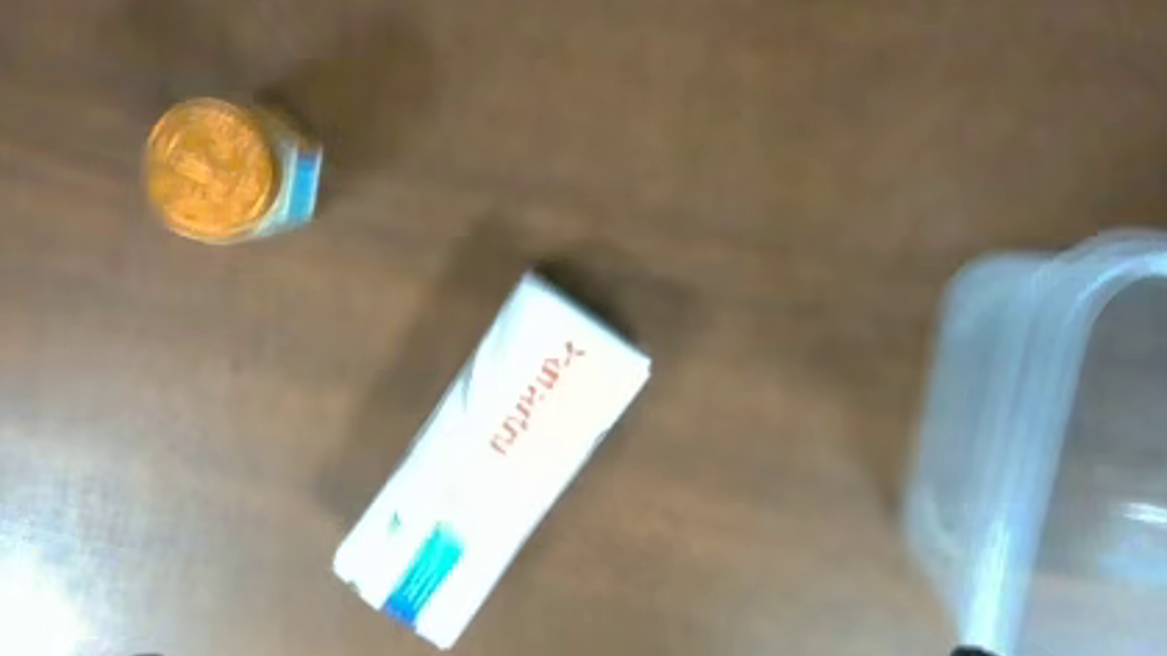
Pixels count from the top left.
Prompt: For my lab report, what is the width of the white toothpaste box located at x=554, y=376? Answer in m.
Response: The physical width of the white toothpaste box located at x=554, y=376 comes out to 0.049 meters.

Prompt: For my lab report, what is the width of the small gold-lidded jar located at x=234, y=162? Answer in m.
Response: The physical width of the small gold-lidded jar located at x=234, y=162 comes out to 0.053 meters.

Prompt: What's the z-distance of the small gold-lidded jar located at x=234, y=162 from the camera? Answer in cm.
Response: From where the picture was taken, the small gold-lidded jar located at x=234, y=162 is about 26.2 centimeters away.

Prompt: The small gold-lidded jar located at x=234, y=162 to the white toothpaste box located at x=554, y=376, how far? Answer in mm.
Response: Between the small gold-lidded jar located at x=234, y=162 and the white toothpaste box located at x=554, y=376, the distance is 116 millimeters.

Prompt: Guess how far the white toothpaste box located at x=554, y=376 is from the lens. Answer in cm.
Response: Along the camera's viewing axis, the white toothpaste box located at x=554, y=376 is 29.2 centimeters out.

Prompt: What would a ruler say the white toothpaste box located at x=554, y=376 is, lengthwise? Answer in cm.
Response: The longest measurement of the white toothpaste box located at x=554, y=376 is around 12.2 centimeters.

